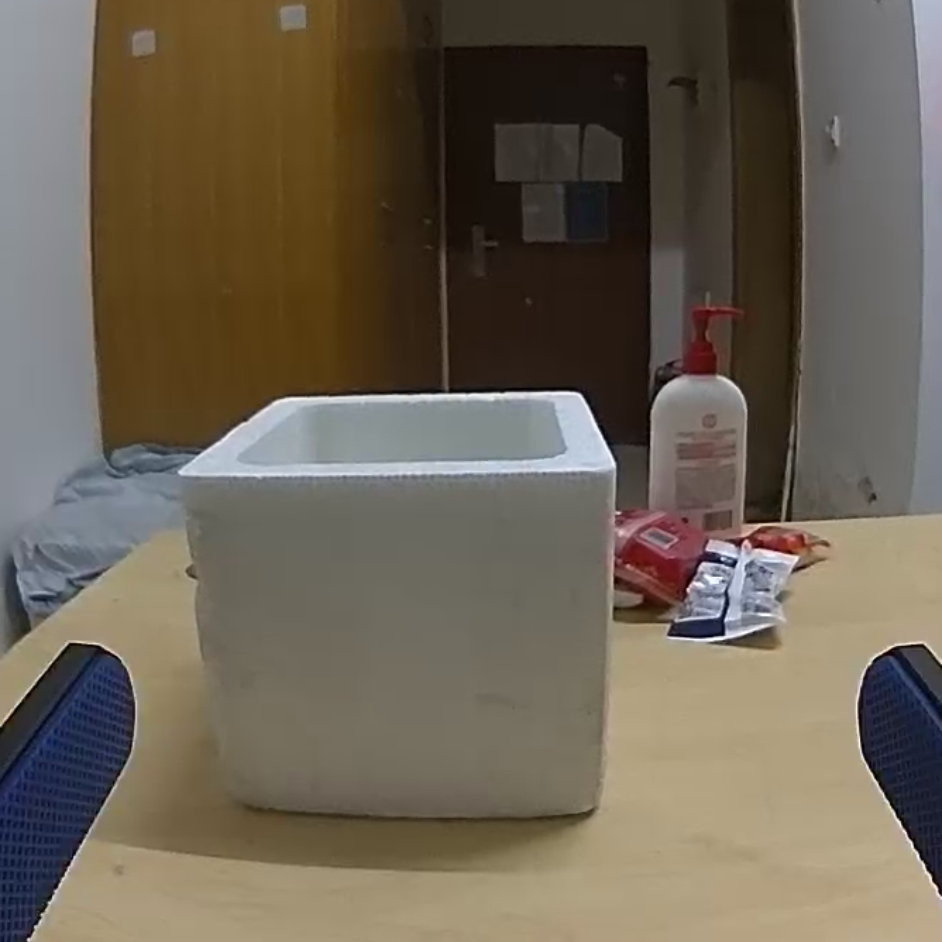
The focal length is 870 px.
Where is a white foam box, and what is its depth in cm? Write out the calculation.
Location: (405, 564)
Endpoints: (196, 604), (609, 604)
Size in pixels = 609 − 196 = 413 px
Physical size ≈ 16.8 cm
Distance from the camera = focal length × physical size ÷ size in pixels = 870 × 16.8 ÷ 413 = 35.4 cm
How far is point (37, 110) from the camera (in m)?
1.549
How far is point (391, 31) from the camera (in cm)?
254.5
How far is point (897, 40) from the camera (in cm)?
172.0
